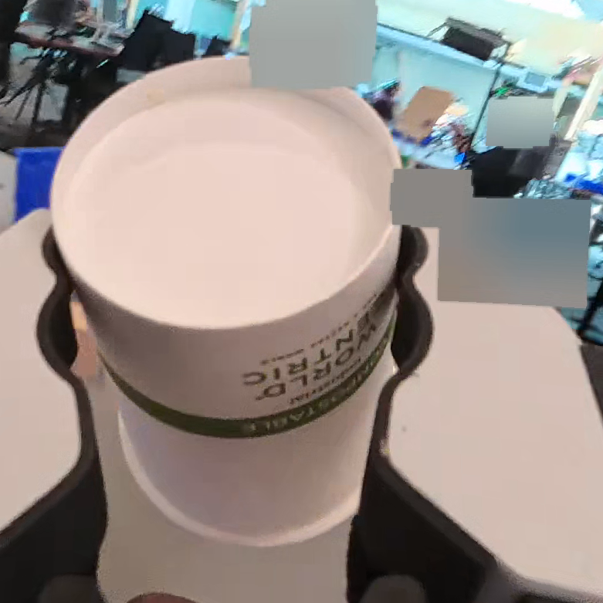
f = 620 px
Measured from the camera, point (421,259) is 11.0 centimeters away.
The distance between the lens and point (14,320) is 8.9 centimeters.
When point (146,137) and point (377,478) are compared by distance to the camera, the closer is point (377,478).
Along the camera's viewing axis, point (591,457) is 7.8 centimeters out.
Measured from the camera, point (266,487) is 14.8 centimeters away.
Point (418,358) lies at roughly 9.0 centimeters from the camera.
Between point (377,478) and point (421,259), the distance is 4.7 centimeters.
